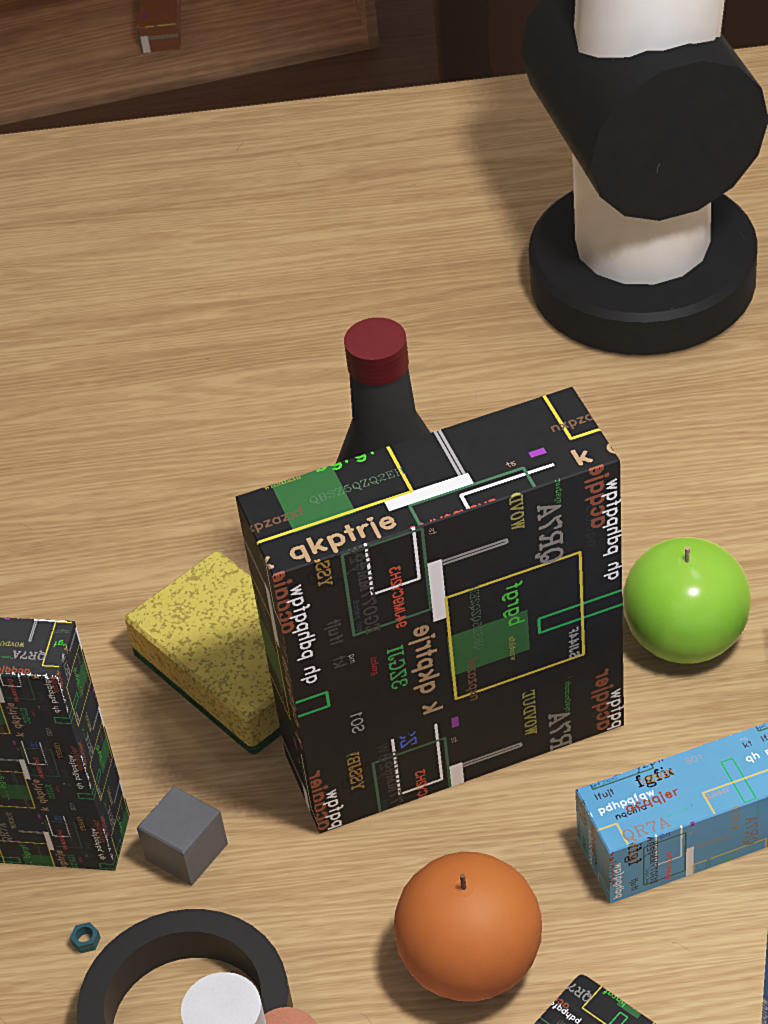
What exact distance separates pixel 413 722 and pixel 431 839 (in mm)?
70

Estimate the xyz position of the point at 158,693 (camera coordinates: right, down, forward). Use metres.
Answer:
(-0.124, 0.100, 1.252)

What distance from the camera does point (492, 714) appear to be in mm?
1160

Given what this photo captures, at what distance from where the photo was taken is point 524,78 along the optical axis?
1.606 m

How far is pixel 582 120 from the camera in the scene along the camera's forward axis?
1.293 m

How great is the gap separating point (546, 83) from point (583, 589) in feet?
1.188

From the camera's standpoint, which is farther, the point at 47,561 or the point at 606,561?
the point at 47,561

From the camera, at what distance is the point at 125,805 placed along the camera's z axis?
118.7cm

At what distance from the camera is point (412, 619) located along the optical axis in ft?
3.565

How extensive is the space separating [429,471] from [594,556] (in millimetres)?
97

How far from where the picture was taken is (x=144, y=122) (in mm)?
1609

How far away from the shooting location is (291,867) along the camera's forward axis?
1.166 m

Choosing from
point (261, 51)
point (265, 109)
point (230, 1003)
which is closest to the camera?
point (230, 1003)

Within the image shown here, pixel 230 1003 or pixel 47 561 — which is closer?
pixel 230 1003

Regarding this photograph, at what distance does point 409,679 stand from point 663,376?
0.354 metres

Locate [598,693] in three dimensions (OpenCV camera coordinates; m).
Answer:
(0.111, 0.094, 1.181)

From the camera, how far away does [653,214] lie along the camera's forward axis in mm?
1329
